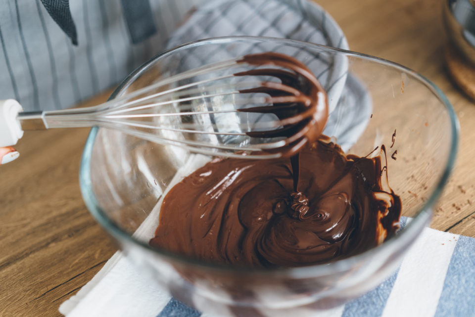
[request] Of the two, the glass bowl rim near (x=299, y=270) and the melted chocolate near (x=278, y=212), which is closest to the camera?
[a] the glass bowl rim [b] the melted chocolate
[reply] a
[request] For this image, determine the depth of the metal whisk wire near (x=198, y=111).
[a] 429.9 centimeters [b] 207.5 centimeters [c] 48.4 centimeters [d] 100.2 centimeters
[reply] c
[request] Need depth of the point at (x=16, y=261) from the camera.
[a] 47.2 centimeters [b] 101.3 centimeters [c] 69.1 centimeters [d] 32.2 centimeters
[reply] a
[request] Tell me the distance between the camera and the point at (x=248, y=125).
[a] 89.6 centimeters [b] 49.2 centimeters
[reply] b
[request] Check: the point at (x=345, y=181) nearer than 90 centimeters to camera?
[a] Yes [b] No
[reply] a
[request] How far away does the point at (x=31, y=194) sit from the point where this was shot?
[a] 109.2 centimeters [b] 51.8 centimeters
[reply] b
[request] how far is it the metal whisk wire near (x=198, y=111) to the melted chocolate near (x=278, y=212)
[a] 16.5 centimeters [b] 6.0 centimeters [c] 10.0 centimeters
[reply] c
